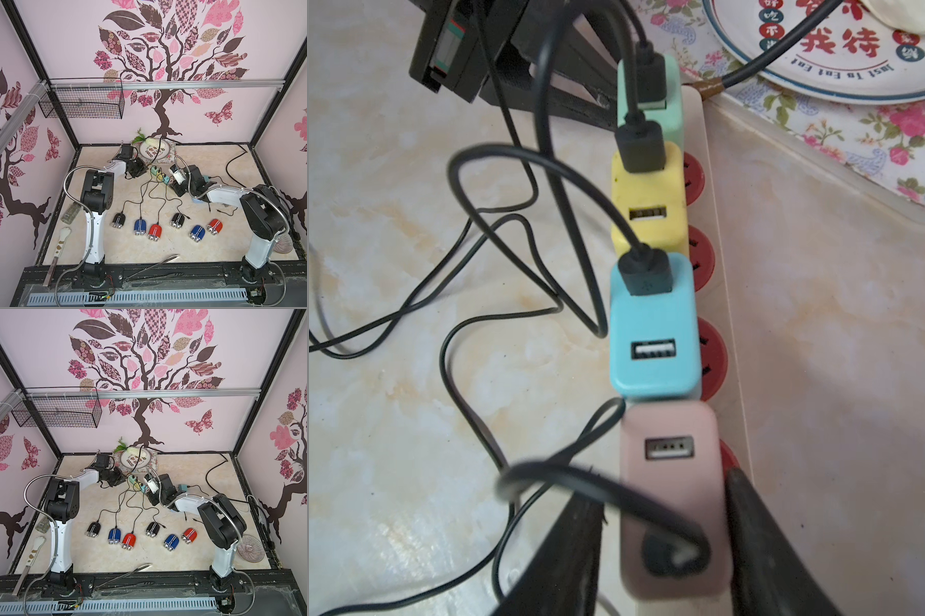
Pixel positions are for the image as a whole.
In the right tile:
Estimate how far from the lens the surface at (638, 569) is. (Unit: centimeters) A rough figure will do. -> Looks like 8 centimeters.
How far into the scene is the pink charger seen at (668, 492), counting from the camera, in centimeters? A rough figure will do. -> 8 centimeters or so.
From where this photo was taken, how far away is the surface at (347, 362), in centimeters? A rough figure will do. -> 20 centimeters from the camera.
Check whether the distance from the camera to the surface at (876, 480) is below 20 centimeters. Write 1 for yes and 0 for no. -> 1
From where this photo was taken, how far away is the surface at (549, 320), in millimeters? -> 193 millimeters or so.
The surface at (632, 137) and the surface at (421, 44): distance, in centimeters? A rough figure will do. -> Looks like 12 centimeters.
